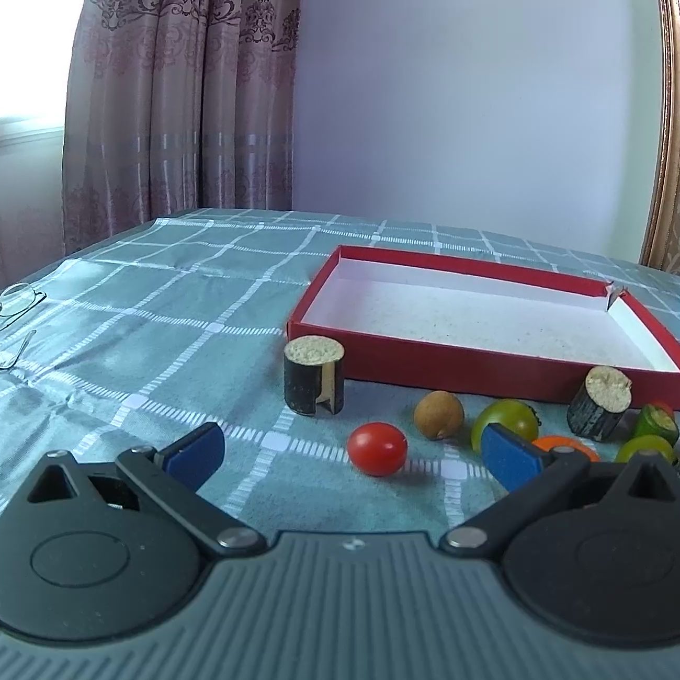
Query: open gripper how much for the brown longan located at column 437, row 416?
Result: 27 mm.
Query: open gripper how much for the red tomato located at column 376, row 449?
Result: 28 mm.
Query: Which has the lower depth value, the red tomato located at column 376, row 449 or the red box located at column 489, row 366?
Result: The red tomato.
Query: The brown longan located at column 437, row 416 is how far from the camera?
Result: 194 mm.
